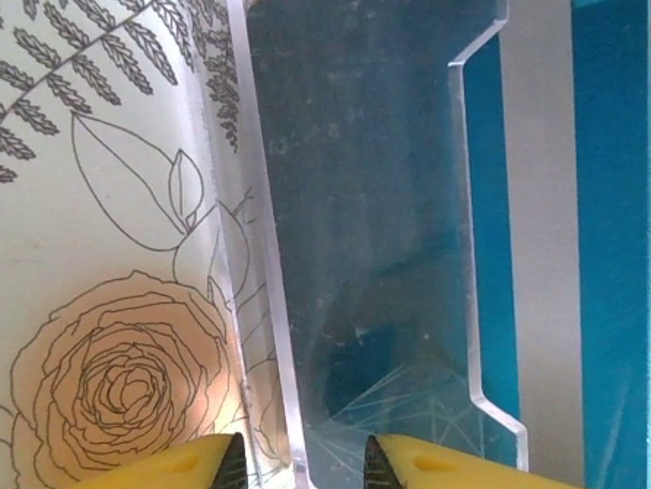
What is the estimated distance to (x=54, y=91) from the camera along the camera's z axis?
3.14 inches

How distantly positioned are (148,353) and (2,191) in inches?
1.32

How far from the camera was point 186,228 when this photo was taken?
0.10m

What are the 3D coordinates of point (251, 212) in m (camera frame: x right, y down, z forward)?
(-0.013, -0.006, 0.103)

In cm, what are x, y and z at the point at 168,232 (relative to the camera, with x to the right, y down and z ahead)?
(-2.6, -0.2, 9.3)

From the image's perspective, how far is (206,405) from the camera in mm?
100

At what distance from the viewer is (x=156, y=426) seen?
0.309 feet

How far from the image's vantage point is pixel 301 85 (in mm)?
91

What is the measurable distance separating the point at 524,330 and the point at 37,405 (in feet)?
0.24

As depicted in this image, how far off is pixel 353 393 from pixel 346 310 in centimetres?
1.5

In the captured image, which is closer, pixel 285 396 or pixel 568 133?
pixel 568 133

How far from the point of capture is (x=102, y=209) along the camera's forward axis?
0.09 m

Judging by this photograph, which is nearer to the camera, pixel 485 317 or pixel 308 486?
pixel 485 317

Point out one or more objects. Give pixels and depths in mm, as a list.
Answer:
- blue card (610, 193): 74 mm
- card holder (243, 266): 103 mm

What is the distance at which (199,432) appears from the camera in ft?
0.33

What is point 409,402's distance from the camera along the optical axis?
0.306 ft
